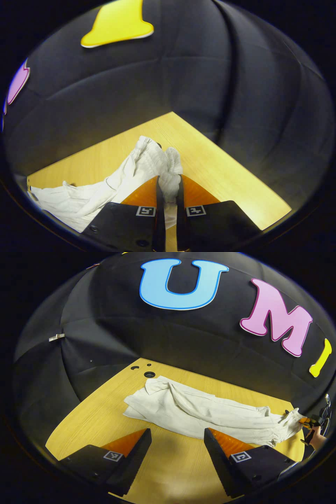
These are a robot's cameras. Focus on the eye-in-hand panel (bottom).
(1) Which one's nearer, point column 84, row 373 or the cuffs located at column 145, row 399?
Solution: The cuffs located at column 145, row 399
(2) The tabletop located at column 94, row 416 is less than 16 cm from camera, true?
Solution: No
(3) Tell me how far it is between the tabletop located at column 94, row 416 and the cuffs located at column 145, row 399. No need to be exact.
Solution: ~19 cm
